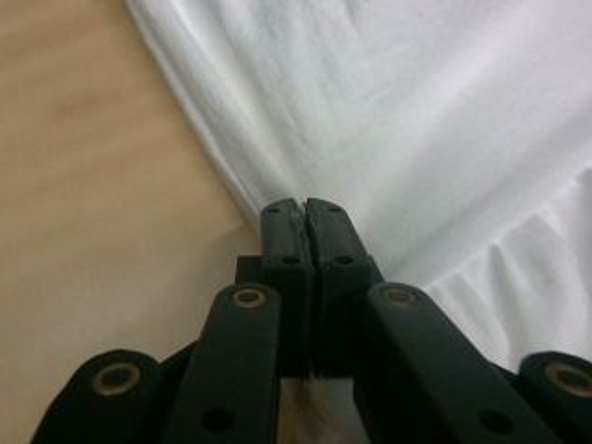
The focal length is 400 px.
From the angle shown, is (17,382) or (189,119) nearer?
(17,382)

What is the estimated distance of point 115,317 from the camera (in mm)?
106

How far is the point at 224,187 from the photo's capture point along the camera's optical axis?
11.4cm

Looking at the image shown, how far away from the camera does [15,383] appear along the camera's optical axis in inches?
3.82

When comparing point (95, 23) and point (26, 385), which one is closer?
point (26, 385)

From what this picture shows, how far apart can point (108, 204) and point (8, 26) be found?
0.337 ft

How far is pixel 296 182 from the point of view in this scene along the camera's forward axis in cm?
11.6

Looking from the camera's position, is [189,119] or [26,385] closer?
[26,385]

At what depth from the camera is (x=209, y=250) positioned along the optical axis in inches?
4.57

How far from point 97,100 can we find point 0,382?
0.313 feet

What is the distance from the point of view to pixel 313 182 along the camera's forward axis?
11.7 cm

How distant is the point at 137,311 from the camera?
0.11m

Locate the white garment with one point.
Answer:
(444,119)

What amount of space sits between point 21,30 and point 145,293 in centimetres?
13.0

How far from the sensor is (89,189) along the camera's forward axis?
12.3cm

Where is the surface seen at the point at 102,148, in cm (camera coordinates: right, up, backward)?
(-6.5, 2.5, -13.0)

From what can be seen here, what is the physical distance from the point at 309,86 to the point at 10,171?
103mm

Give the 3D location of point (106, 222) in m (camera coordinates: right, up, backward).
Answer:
(-0.058, 0.000, -0.118)
